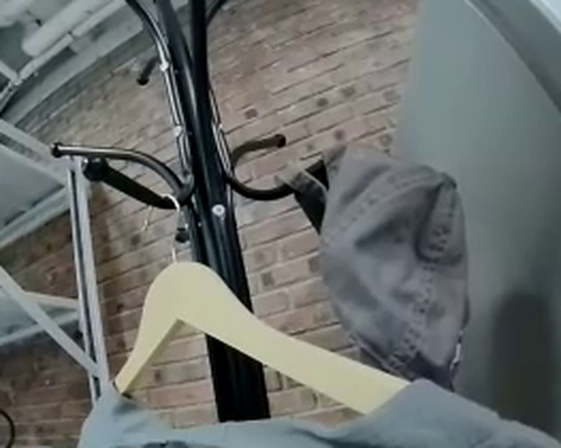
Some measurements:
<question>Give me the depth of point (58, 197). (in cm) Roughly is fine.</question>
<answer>Looks like 93 cm.</answer>
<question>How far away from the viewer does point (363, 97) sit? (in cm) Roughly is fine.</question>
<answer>The camera is 92 cm from point (363, 97).</answer>
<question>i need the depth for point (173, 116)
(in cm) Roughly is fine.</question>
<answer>Estimated at 35 cm.</answer>
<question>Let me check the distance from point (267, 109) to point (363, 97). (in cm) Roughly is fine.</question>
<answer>The distance is about 27 cm.</answer>
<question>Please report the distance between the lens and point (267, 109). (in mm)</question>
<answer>964 mm or so.</answer>
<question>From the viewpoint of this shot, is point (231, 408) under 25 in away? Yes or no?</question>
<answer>yes</answer>
